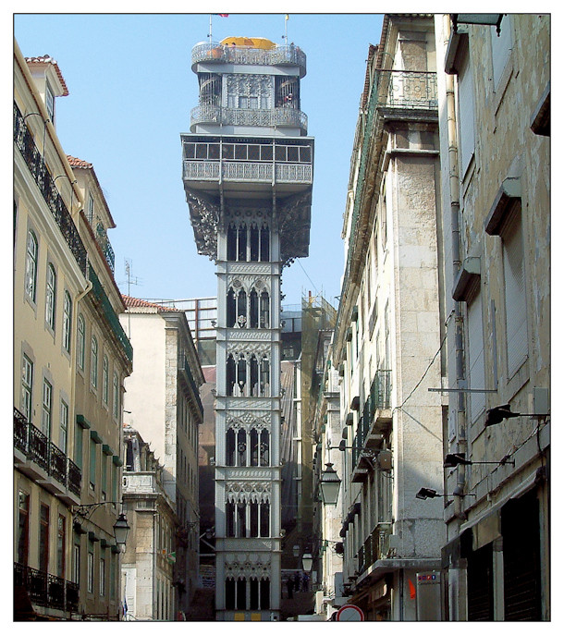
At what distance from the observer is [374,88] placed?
2603cm

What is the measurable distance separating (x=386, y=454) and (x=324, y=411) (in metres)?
28.6

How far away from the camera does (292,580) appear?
68750 millimetres

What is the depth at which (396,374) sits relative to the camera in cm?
2380

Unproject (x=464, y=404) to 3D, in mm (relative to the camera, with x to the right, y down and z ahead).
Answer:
(2553, 1215, 16391)

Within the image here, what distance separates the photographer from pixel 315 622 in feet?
39.2

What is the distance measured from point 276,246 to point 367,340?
116 ft

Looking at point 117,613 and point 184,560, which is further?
point 184,560

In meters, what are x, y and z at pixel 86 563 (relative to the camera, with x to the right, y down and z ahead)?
(-4.73, 5.95, 28.34)

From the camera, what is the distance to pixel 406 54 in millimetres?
24859

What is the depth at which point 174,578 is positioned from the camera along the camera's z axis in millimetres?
52500

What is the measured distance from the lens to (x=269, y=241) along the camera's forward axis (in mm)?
67000

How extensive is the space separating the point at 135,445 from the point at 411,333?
75.6ft

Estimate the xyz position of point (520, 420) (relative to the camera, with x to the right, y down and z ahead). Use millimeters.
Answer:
(2528, 1090, 12445)

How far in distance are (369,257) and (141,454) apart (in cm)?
1866

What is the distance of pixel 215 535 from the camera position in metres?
62.0

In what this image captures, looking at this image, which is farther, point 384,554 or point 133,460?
point 133,460

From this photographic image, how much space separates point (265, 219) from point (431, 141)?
43034mm

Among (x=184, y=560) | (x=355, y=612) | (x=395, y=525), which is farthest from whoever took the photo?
(x=184, y=560)

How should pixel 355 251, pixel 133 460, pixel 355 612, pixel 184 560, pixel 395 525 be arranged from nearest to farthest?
pixel 355 612 < pixel 395 525 < pixel 355 251 < pixel 133 460 < pixel 184 560

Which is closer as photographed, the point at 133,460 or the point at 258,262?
the point at 133,460

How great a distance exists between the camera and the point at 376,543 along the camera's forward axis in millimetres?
25297

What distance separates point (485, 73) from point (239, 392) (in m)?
51.0
